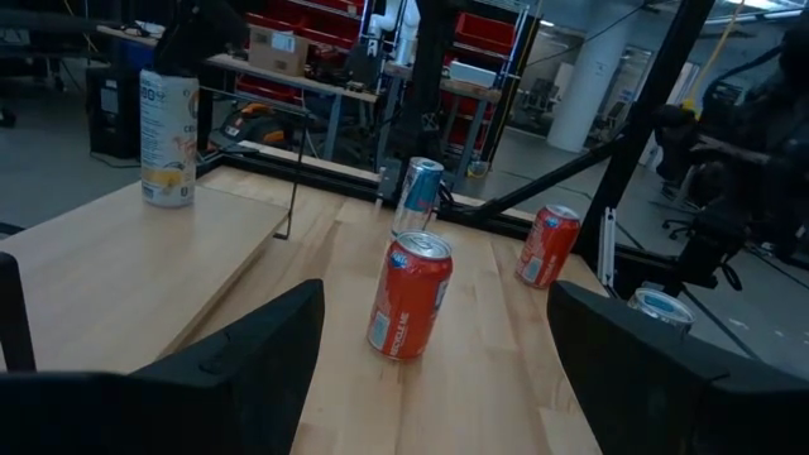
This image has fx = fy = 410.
length of the white can at (170, 92) = 15.1 centimeters
grip width for the red can at (558, 223) = 6.4 centimeters
depth to the white can at (170, 92) = 43.7 centimeters
length (the red can at (558, 223)) = 12.9 centimeters
depth of the red can at (558, 223) = 59.0 centimeters
